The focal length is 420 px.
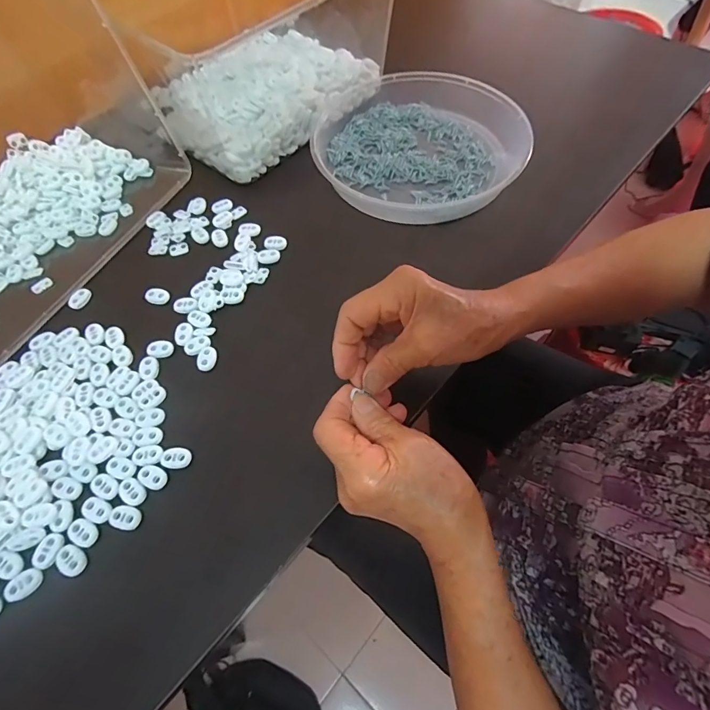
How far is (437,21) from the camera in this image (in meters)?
0.645

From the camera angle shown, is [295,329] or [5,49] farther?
[5,49]

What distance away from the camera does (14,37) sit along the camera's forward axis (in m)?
0.468

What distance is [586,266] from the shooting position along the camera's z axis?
289 millimetres

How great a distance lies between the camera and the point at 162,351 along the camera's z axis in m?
0.370

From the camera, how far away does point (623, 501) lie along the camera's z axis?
0.252 m

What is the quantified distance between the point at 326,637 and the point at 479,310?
2.959 feet

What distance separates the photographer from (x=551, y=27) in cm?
61.8

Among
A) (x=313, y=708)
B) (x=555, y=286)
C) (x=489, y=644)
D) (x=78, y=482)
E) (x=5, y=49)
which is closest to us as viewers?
(x=489, y=644)

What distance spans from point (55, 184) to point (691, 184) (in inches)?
65.68

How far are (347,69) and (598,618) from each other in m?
0.598

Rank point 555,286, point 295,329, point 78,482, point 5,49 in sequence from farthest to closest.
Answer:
point 5,49
point 295,329
point 78,482
point 555,286

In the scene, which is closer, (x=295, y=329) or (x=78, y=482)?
(x=78, y=482)

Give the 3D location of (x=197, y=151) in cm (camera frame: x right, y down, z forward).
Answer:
(-18.3, -23.8, 49.1)

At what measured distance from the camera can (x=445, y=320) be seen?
0.254 m

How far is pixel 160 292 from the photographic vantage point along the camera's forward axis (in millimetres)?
402

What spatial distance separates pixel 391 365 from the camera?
0.276 meters

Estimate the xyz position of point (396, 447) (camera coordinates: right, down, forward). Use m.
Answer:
(0.024, 0.054, 0.243)

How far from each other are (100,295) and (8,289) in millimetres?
97

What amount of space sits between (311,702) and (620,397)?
2.851ft

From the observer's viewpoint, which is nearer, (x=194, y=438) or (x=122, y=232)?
(x=194, y=438)

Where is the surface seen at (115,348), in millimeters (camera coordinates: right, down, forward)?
(-212, -6, 374)

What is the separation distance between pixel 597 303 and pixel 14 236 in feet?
1.828
